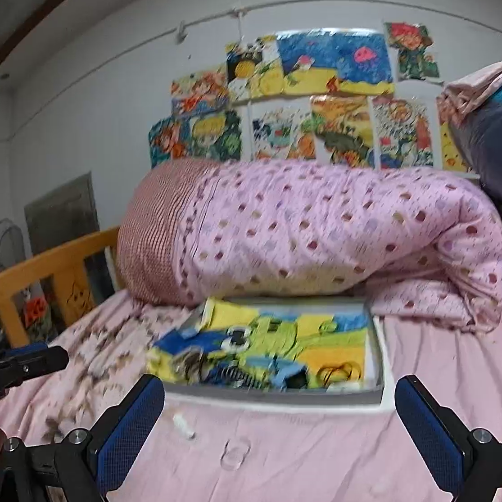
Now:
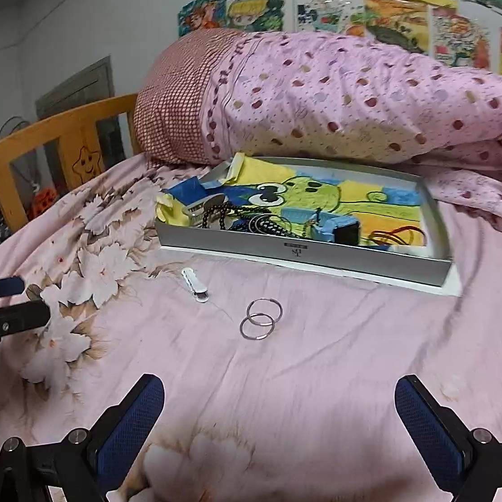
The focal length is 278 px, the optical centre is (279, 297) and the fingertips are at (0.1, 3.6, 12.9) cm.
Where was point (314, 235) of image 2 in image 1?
[270, 385]
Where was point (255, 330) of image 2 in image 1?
[231, 462]
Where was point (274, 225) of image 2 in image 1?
[241, 372]
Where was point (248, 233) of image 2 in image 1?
[220, 386]
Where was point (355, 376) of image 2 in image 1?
[303, 489]
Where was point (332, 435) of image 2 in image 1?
out of view
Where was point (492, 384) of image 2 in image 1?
[417, 479]
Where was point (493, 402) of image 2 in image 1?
[417, 493]
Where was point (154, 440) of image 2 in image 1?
out of view
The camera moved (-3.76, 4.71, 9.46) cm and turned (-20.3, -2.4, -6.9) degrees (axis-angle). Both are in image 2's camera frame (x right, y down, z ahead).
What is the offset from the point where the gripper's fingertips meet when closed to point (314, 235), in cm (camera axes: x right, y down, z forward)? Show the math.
In image 1: (270, 385)
Lens distortion: too large to triangulate
Estimated depth ≈ 28.8 cm
Right of the camera ≈ 3.7 cm
Down from the camera ≈ -6.6 cm
Offset = (right, down, depth) - fingertips = (3.7, -6.6, 28.8) - (0.1, 3.6, 12.9) = (3.6, -10.2, 15.9) cm
Would the fingertips close on that exact spot? no
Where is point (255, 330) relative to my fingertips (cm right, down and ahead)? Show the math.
In image 1: (231, 462)
Lens distortion: too large to triangulate
Estimated depth ≈ 22.4 cm
Right of the camera = (x - centre x) · depth / focal length = (255 - 279) · 22.4 / 278 = -1.9 cm
Down from the camera = (y - centre y) · depth / focal length = (330 - 297) · 22.4 / 278 = 2.7 cm
Offset = (right, down, depth) - fingertips = (-1.9, 2.7, 22.4) - (0.1, 3.6, 12.9) = (-2.0, -0.9, 9.5) cm
Would the fingertips close on that exact spot? no
